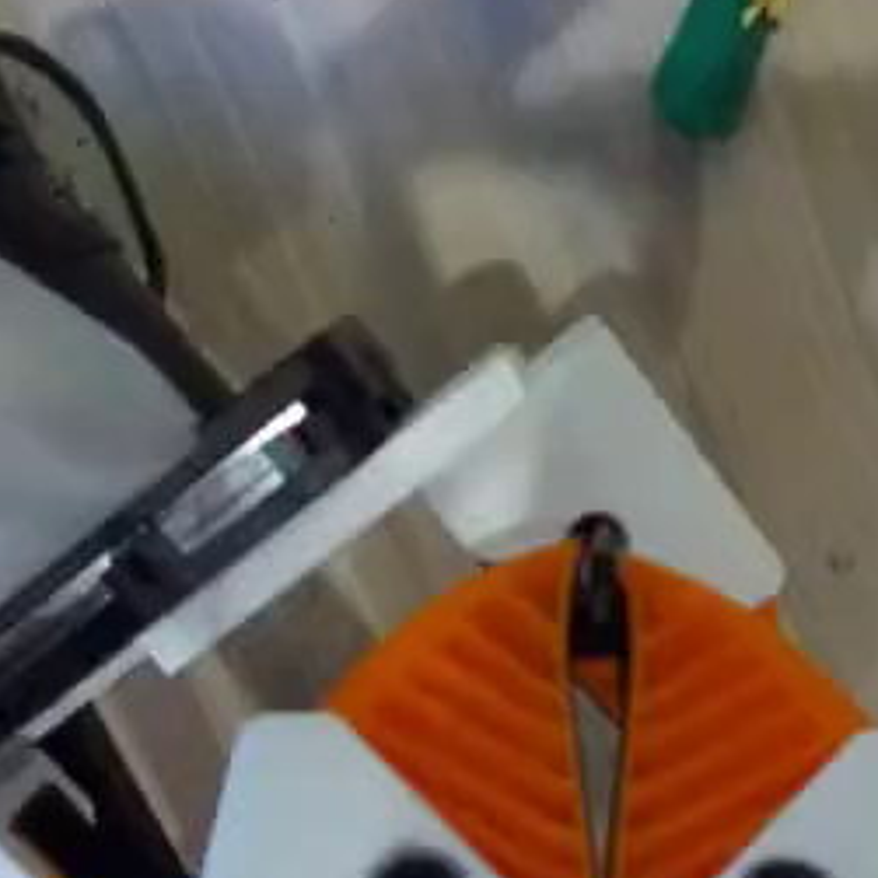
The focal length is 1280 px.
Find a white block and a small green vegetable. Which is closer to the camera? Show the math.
White block: pixel (522, 442), depth ≈ 20.6 cm
Small green vegetable: pixel (711, 50), depth ≈ 32.4 cm
Depths: 20.6 < 32.4
Closer: white block
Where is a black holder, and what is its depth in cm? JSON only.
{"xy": [152, 550], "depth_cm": 19.1}
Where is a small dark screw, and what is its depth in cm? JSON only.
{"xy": [596, 582], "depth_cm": 16.3}
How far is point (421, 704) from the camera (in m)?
0.138
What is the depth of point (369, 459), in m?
0.192
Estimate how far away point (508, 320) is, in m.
0.368
